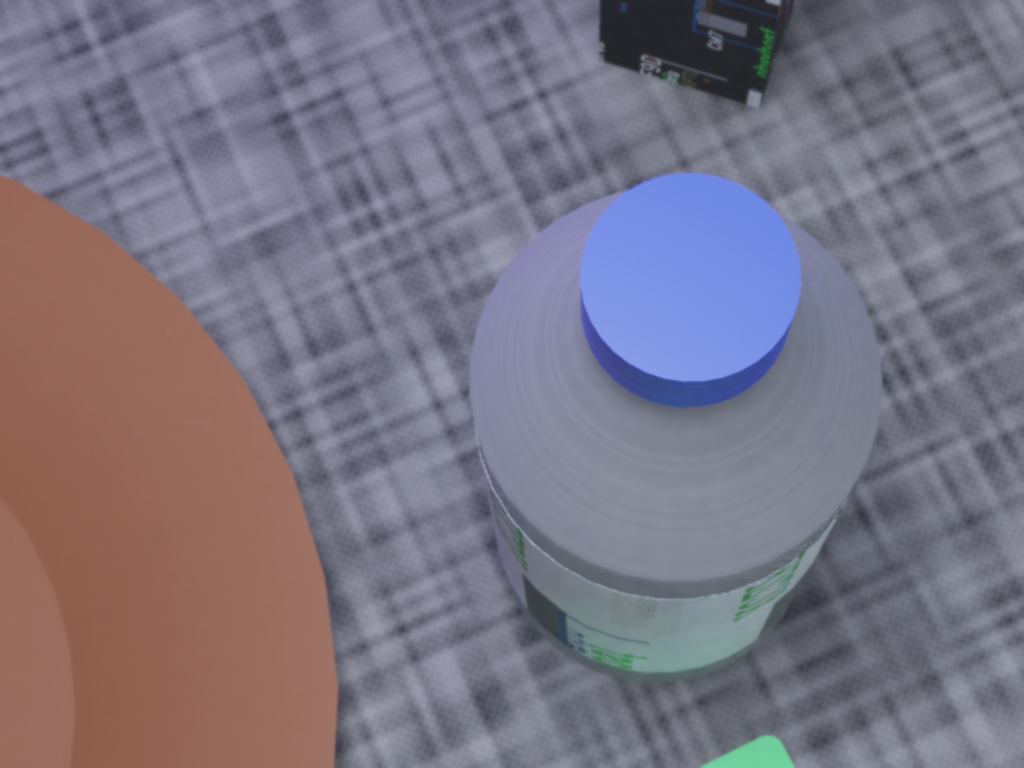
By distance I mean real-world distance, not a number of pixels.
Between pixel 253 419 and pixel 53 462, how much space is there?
0.044 metres

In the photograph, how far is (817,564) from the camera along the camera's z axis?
431mm

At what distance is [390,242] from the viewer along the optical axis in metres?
0.454

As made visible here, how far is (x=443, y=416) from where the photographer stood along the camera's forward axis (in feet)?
1.453

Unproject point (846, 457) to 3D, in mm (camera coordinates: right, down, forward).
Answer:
(52, 11, 317)

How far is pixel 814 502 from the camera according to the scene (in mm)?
316

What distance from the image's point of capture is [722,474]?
303 millimetres

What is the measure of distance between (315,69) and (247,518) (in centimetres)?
10.8

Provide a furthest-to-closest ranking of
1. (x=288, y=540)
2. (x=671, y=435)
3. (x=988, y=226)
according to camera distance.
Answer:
(x=988, y=226), (x=288, y=540), (x=671, y=435)

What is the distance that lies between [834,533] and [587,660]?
6.0cm

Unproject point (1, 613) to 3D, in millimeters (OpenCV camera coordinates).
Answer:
(-107, 48, 430)

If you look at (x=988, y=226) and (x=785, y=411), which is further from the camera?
(x=988, y=226)

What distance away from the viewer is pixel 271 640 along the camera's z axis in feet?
1.367

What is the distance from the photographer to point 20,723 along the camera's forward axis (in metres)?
0.423

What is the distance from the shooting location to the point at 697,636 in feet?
1.219

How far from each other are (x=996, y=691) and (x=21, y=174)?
24.0 centimetres

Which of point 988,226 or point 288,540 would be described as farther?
point 988,226

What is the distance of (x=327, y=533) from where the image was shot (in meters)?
0.436

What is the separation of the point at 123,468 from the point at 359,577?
0.054 meters

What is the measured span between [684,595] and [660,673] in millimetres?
87

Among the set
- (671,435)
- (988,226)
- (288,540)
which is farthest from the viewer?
(988,226)

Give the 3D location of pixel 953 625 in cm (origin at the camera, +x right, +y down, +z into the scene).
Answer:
(9.2, 5.0, 42.6)

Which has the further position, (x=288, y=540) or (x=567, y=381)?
(x=288, y=540)
